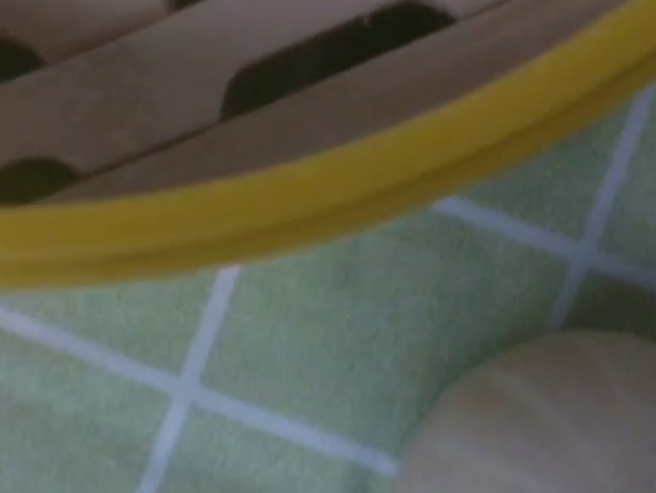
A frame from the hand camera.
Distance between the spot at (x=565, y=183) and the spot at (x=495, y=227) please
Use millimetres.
13mm

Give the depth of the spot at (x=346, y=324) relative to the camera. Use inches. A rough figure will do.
7in

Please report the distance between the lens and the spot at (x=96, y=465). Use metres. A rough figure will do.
0.18m

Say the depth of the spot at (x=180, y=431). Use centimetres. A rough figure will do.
18cm

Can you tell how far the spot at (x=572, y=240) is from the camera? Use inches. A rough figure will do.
7in

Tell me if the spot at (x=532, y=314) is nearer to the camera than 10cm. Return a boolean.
False

